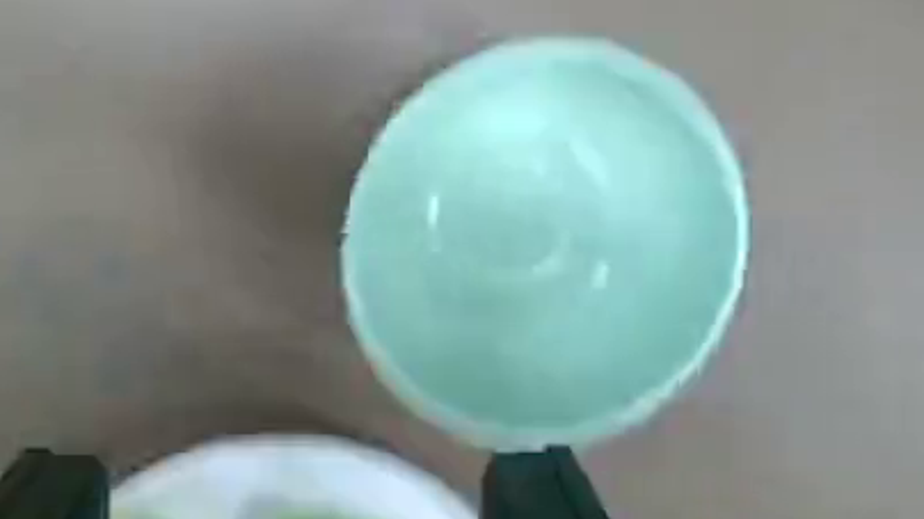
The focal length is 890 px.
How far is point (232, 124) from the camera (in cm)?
29.6
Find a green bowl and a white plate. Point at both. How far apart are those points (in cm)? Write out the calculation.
Green bowl: pixel (545, 245), depth ~ 29.7 cm
White plate: pixel (220, 492), depth ~ 30.7 cm
Difference in the image plane ~ 14.0 cm
Depth difference = 30.7 - 29.7 = 1.0 cm
Total distance = sqrt(difference in the image plane**2 + depth difference**2) = sqrt(14.0**2 + 1.0**2) = 14.0 cm
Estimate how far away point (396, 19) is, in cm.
29.4
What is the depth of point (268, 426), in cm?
31.4
